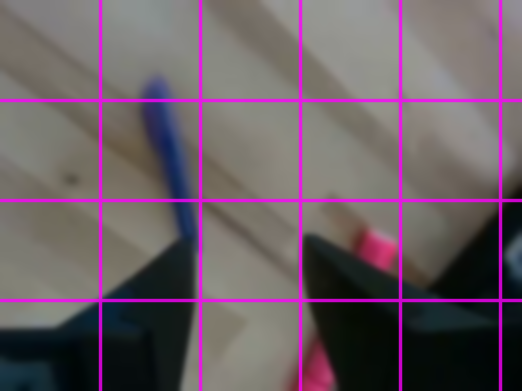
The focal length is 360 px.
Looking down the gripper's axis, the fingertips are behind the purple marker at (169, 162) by 70 millimetres.
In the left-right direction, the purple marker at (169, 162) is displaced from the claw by 36 millimetres left.
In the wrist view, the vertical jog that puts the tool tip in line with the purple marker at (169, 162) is 9 millimetres up.
